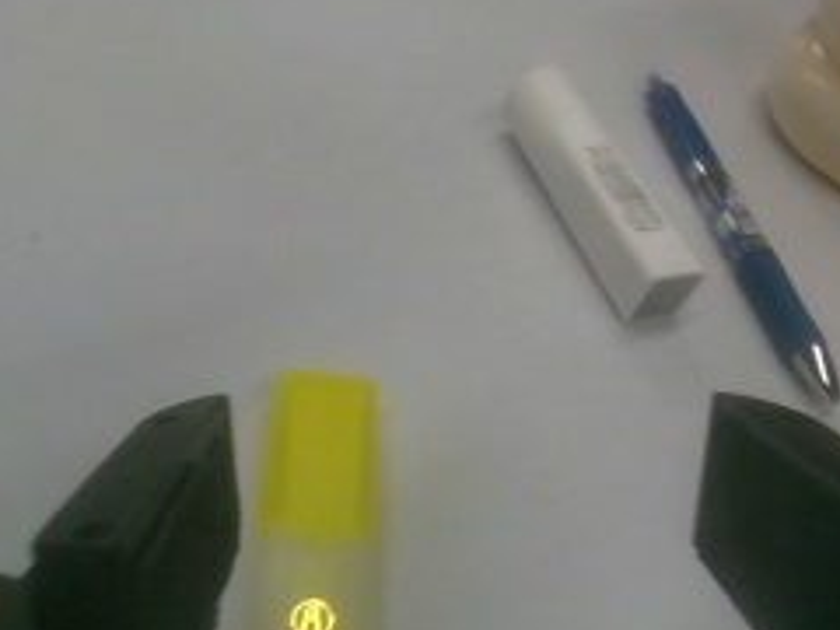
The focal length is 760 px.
For the brighter yellow cap, is its width over 5 cm?
(a) No (b) Yes
a
Roughly how far is the brighter yellow cap located at [320, 474] from the blue pen located at [754, 260] in the actual scene?
(a) 15.4 cm (b) 8.9 cm
a
Determine whether the brighter yellow cap or the blue pen is closer to the camera.
(a) the blue pen (b) the brighter yellow cap
b
